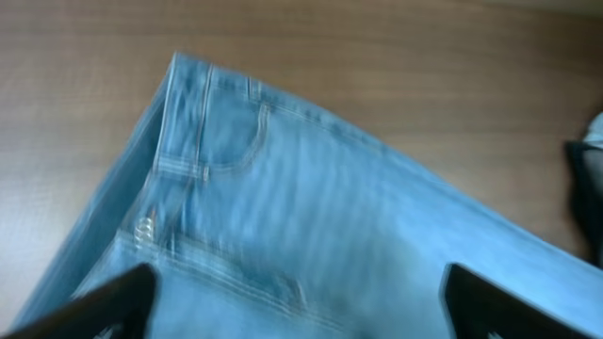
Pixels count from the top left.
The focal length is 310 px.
Along the viewing direction, how far away is pixel (203, 248)? Report lengths in mm. Just the number. 294
How far does pixel (301, 117) lie from the point of view of this shot? Report lengths in mm. Just the number. 359
Pick the nearer of pixel (73, 85) and pixel (456, 60). pixel (73, 85)
Any idea how far pixel (73, 85) is from pixel (326, 194)? Report lengths in mm. Just the number. 277
From where this photo was taken, how far away is pixel (161, 318)? Report lengths in mm. Just the number. 272
What's the distance from my viewpoint to pixel (326, 194)? Report lengths in mm. Just the number. 345
